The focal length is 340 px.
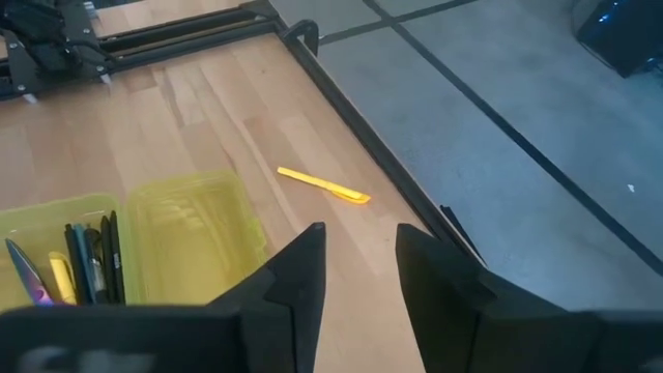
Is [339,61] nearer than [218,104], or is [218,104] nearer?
[218,104]

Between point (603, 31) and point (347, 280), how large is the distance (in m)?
2.916

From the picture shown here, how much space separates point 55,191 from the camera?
1.447ft

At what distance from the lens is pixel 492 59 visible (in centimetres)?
218.7

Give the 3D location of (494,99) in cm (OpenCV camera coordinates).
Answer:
(96.2, -50.4, 197.6)

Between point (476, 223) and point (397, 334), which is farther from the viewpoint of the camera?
point (476, 223)

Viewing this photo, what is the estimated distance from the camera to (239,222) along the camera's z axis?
1.455ft

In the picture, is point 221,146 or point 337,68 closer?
point 221,146

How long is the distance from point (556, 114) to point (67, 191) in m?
2.307

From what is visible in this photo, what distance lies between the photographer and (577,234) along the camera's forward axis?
1.535 metres

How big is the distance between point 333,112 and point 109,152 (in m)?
0.342

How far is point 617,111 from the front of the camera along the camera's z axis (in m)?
2.041

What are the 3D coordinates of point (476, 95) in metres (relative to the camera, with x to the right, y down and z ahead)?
(0.853, -0.530, 1.982)

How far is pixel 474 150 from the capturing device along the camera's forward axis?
174.5 centimetres

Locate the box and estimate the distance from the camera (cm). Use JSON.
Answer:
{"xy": [191, 223], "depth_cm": 43.7}

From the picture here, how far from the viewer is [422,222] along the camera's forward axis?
0.471 m

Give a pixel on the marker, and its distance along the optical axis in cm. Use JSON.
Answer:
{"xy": [324, 184], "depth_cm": 48.0}

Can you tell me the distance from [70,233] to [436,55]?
2.191 metres

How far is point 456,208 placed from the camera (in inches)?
60.77
